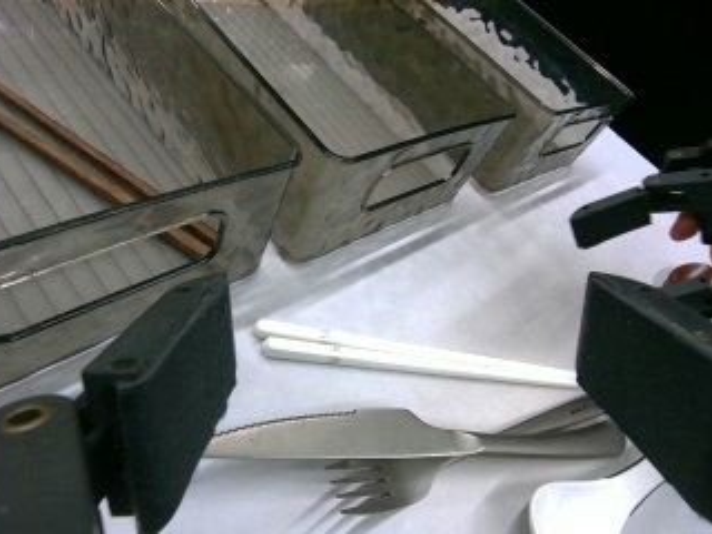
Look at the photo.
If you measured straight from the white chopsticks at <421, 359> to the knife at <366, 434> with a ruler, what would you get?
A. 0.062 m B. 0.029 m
A. 0.062 m

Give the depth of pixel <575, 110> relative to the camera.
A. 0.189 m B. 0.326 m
B. 0.326 m

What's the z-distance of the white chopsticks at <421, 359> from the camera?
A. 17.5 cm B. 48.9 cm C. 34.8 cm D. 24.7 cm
D. 24.7 cm

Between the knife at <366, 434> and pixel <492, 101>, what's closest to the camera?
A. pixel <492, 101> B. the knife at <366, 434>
B. the knife at <366, 434>

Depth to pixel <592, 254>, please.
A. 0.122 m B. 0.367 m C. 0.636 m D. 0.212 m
B. 0.367 m

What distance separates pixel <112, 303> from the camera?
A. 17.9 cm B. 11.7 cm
A. 17.9 cm

